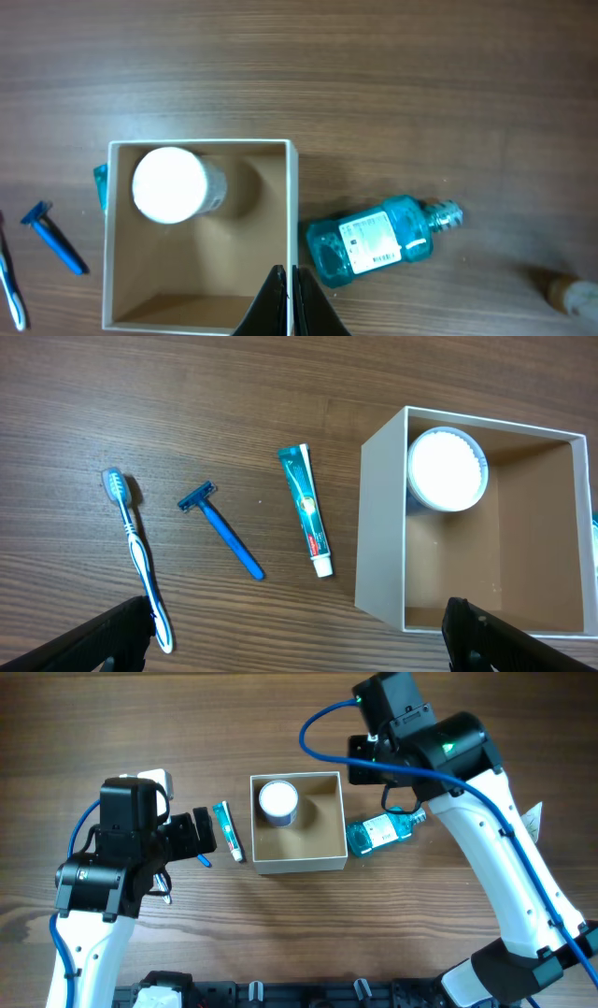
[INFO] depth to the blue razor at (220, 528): 30.2 centimetres.
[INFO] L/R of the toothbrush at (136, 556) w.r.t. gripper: Left.
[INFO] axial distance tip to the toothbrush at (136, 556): 16.9 centimetres.
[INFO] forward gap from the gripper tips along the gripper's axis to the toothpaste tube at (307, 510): 21.1 centimetres.
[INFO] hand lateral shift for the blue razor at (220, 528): Left 7.8 centimetres.
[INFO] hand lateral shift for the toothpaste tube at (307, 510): Right 0.8 centimetres.
